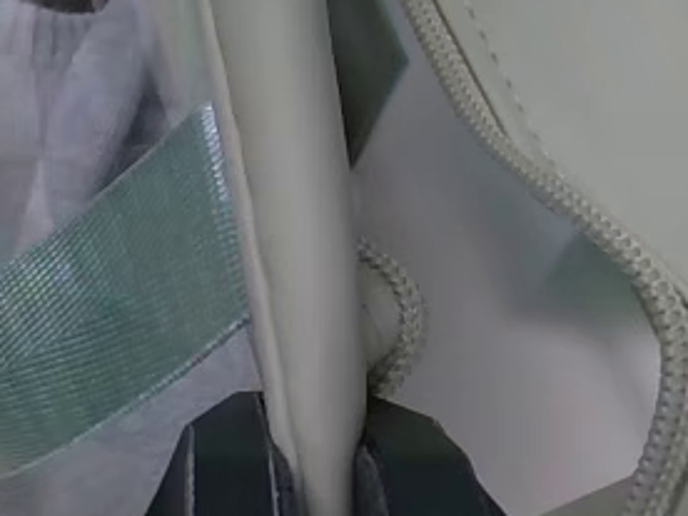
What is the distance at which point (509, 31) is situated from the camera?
10.7 centimetres

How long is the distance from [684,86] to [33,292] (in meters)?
0.08

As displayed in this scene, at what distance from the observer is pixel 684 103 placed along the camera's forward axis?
0.369ft

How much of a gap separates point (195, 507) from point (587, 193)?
51 millimetres

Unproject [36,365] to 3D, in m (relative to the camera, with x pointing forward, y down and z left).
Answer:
(0.121, 0.013, 0.039)

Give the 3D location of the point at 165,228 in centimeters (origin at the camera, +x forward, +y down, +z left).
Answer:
(10.1, -0.3, 1.8)

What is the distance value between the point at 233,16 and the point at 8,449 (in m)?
0.07

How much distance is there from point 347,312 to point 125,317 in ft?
0.14

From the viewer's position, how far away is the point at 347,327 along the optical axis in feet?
0.26

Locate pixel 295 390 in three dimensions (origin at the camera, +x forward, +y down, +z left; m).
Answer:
(0.077, 0.010, 0.004)

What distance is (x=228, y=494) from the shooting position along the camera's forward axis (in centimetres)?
7.0

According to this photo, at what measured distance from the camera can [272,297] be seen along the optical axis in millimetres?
79

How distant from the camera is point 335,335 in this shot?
3.12 inches

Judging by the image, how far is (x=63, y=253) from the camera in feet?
0.37

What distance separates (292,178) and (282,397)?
0.02 metres

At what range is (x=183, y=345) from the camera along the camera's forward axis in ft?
0.36

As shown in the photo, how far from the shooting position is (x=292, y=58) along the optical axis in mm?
85
